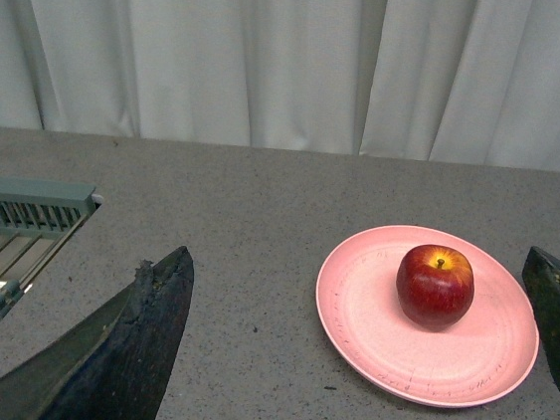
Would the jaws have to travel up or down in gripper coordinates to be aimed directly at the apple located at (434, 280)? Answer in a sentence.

In the tool frame, pointing straight at the apple located at (434, 280) requires the gripper to move down.

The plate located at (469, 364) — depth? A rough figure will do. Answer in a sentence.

The camera's distance to the plate located at (469, 364) comes out to 38 cm.

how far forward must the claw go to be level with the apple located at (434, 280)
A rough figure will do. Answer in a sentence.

The gripper's remaining advance to be level with the apple located at (434, 280) is 20 cm.

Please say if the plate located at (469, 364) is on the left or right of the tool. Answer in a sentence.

The side of the gripper that the plate located at (469, 364) is on is the right.

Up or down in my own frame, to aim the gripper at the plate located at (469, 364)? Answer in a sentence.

In the gripper frame, the vertical direction toward the plate located at (469, 364) is down.

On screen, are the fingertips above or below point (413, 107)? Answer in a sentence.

In the image, the fingertips are below point (413, 107).

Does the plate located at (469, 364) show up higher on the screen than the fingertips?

No.

